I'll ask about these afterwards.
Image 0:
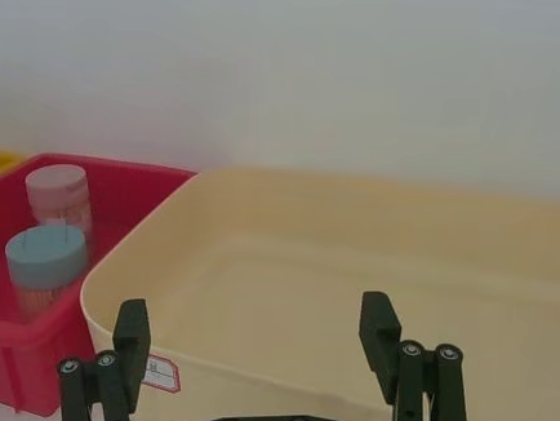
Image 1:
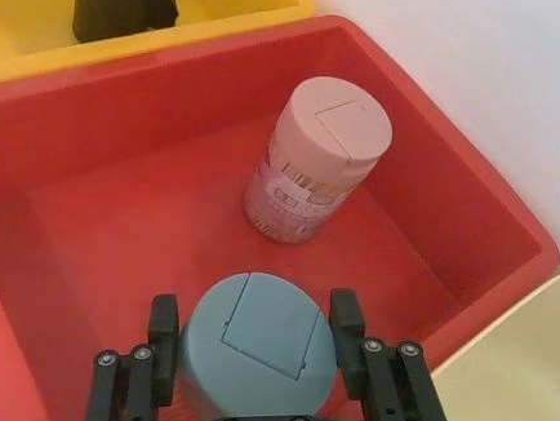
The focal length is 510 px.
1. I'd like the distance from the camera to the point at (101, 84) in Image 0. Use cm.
46cm
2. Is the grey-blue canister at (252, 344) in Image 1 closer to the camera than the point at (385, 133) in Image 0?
yes
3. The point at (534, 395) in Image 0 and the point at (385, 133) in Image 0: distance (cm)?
21cm
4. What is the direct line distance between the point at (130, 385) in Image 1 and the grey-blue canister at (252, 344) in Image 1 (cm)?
4cm
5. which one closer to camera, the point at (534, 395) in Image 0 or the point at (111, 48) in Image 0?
the point at (534, 395) in Image 0
